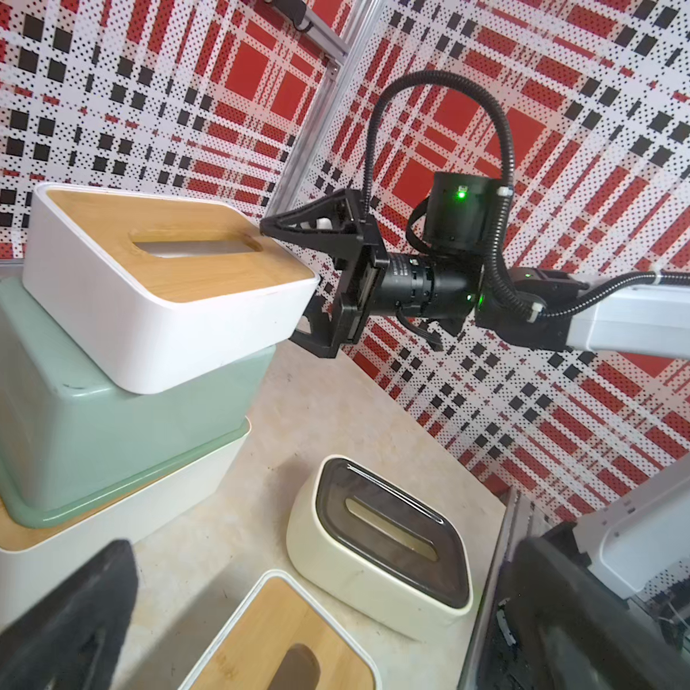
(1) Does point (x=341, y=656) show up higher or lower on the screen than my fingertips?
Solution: Lower.
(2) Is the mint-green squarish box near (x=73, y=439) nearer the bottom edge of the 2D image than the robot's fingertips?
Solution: No.
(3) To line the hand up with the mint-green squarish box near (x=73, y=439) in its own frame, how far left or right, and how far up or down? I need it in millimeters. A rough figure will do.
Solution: 138 millimeters to the left / 54 millimeters down.
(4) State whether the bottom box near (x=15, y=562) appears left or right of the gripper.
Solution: Left.
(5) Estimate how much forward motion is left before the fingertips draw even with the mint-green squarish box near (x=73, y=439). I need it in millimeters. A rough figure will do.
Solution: 106 millimeters.
